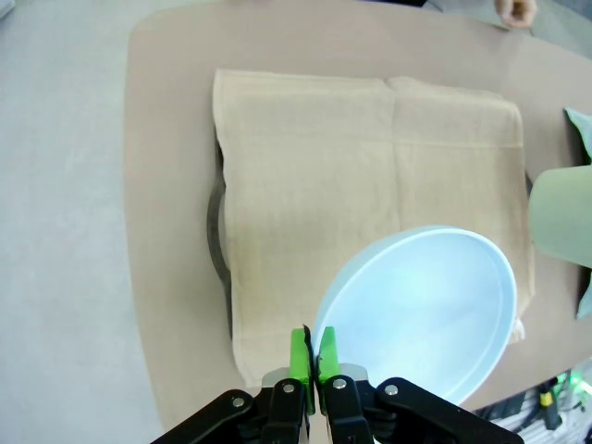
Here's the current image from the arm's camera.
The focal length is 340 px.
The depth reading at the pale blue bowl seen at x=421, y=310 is 6.5 in.
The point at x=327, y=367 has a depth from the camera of 4.4 in.
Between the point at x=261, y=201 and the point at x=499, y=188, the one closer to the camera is the point at x=261, y=201.
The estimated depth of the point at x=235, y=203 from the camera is 14.3 in.
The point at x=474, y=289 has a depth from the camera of 6.4 in.
